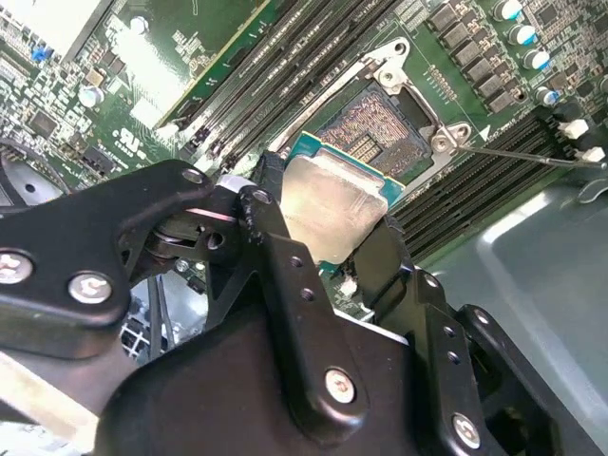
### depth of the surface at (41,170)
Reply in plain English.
Its depth is about 0.215 meters.

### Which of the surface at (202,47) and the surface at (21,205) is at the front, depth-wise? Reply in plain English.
The surface at (202,47) is closest.

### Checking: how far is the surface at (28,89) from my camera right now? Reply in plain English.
Its depth is about 0.192 meters.

